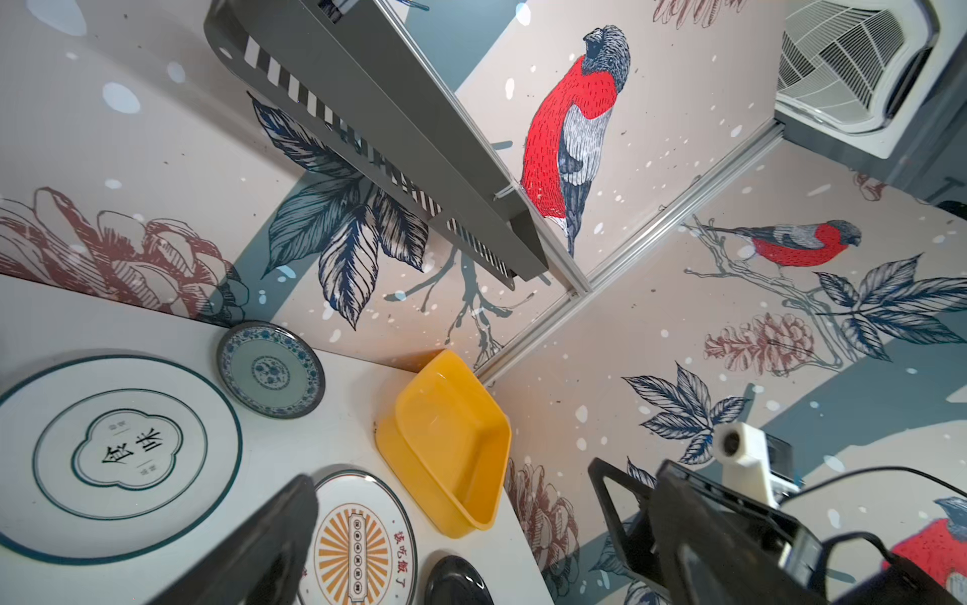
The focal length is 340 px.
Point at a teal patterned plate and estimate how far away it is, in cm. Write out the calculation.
Pixel: (270, 368)
Edges: (247, 406), (294, 335)
Apparent size = √((294 - 247)² + (406 - 335)²) = 85 px
Real size ≈ 12.8 cm
Depth = focal length × real size / apparent size = 340 × 12.8 / 85 = 51.2 cm
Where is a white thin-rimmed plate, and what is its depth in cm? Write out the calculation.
Pixel: (122, 433)
Edges: (120, 355), (120, 559)
Apparent size = 559 - 355 = 204 px
Real size ≈ 17.4 cm
Depth = focal length × real size / apparent size = 340 × 17.4 / 204 = 29.0 cm
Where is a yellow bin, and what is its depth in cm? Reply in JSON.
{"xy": [444, 433], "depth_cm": 71.9}
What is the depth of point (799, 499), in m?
0.558
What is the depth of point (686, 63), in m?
0.560
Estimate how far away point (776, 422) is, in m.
0.601
